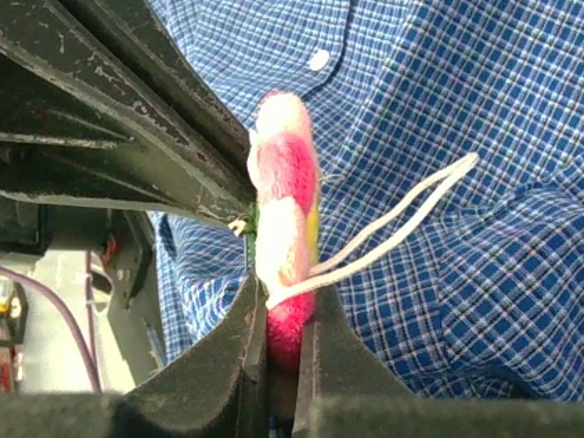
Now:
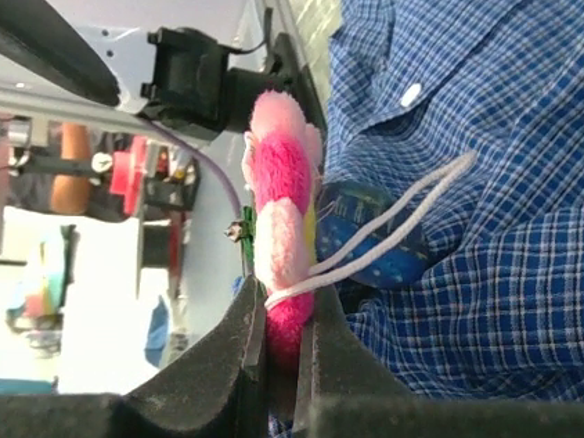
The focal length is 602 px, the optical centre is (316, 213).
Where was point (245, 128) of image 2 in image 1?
[71, 243]
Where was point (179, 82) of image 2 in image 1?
out of view
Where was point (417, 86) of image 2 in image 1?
hidden
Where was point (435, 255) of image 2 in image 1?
hidden
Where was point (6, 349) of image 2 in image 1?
out of view
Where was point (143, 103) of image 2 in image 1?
out of view
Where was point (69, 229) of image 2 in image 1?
out of view
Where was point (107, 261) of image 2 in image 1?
out of view
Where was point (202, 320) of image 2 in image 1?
out of view
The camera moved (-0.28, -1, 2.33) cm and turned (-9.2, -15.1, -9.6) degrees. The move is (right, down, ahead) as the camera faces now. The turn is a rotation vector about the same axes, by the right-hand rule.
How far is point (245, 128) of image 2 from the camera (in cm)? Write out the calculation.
Match in image 1: (71, 243)
Lens distortion: small
Without the rotation = (71, 243) rotated by (9.2, 15.1, 9.6) degrees = (246, 121)
Disparity in y = 121 − 128 = -7 px, too small to triangulate
Estimated depth ≈ 58.4 cm
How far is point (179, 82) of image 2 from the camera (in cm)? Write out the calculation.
Match in image 1: out of view, so can't triangulate
Estimated depth ≈ 52.6 cm
